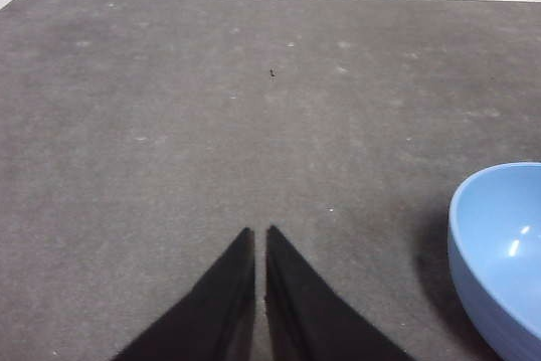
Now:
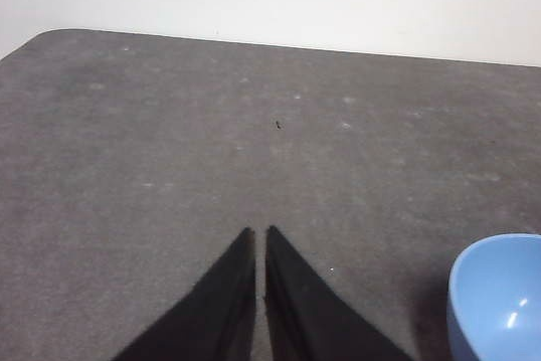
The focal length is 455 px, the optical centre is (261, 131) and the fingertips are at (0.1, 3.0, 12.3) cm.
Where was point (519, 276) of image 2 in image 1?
[519, 204]
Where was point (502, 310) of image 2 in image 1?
[504, 238]
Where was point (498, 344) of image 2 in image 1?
[501, 272]
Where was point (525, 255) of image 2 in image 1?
[524, 183]
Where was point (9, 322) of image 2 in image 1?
[8, 277]
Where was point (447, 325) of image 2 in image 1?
[448, 258]
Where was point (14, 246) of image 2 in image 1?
[8, 205]
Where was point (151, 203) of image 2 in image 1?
[145, 156]
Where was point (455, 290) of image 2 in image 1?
[455, 224]
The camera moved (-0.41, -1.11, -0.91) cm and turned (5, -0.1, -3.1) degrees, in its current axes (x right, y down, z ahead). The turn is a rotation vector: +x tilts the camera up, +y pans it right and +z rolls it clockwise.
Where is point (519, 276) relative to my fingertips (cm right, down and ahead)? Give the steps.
Match in image 1: (519, 204)
Lens distortion: small, but there's too little parallax to triangulate reliably
Depth by eye ≈ 26.9 cm
Right of the camera ≈ 15.1 cm
Down from the camera ≈ 8.5 cm
From the fingertips = (right, down, depth) - fingertips = (15.1, 8.5, 26.9) - (0.1, 3.0, 12.3) = (15.0, 5.5, 14.6) cm
Between the fingers? no
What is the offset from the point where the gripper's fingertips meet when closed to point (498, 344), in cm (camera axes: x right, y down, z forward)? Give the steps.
Match in image 1: (501, 272)
Lens distortion: small, but there's too little parallax to triangulate reliably
Depth by eye ≈ 25.7 cm
Right of the camera = (x - centre x) * depth / focal length = (498 - 261) * 25.7 / 455 = 13.4 cm
Down from the camera = (y - centre y) * depth / focal length = (344 - 131) * 25.7 / 455 = 12.0 cm
From the fingertips = (right, down, depth) - fingertips = (13.4, 12.0, 25.7) - (0.1, 3.0, 12.3) = (13.3, 9.0, 13.4) cm
Between the fingers? no
